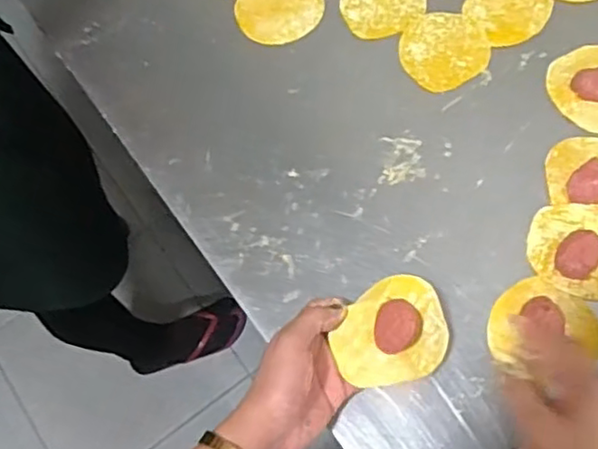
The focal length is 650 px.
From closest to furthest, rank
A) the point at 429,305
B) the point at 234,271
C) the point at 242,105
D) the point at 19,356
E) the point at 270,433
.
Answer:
the point at 270,433, the point at 429,305, the point at 234,271, the point at 242,105, the point at 19,356

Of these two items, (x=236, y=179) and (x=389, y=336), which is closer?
(x=389, y=336)

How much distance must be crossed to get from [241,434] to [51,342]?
982 millimetres

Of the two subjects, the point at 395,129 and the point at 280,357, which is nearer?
the point at 280,357

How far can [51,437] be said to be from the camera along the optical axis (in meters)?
1.296

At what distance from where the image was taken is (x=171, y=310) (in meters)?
1.418

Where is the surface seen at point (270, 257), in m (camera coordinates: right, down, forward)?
(-0.023, 0.027, 0.538)

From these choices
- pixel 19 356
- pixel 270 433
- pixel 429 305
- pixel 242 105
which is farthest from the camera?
pixel 19 356

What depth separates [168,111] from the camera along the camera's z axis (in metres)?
0.598

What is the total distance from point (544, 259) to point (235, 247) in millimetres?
250

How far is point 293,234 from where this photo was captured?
0.544 m

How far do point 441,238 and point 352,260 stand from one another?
0.247ft

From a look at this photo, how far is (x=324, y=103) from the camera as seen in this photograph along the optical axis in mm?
589

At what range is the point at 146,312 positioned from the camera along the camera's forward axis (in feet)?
4.596

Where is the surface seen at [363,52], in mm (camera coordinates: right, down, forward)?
(60, -160, 607)

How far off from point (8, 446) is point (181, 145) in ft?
3.961

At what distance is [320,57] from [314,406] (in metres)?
0.321

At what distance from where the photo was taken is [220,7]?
2.079 ft

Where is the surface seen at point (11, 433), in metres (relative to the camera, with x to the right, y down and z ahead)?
(-0.646, 0.469, 1.499)

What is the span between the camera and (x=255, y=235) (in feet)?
1.799

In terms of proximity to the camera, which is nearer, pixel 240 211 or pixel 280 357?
pixel 280 357

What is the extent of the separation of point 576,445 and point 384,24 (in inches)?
16.19

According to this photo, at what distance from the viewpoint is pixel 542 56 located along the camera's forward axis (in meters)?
0.584
